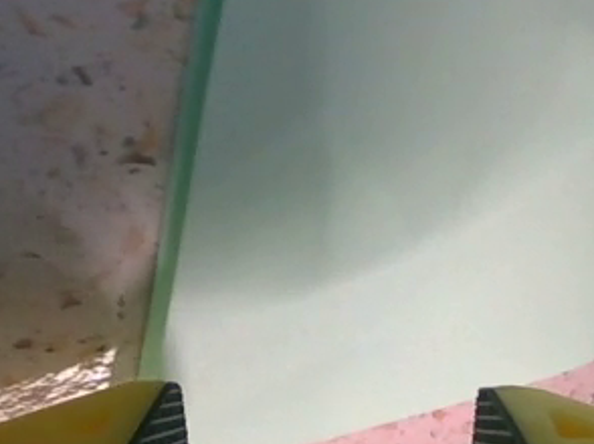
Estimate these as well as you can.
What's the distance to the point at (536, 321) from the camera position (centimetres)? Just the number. 14.4
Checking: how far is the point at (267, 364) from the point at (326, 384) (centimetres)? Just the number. 1.4
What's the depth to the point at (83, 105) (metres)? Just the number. 0.079
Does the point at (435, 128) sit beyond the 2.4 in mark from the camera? Yes.
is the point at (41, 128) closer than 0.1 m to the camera Yes.
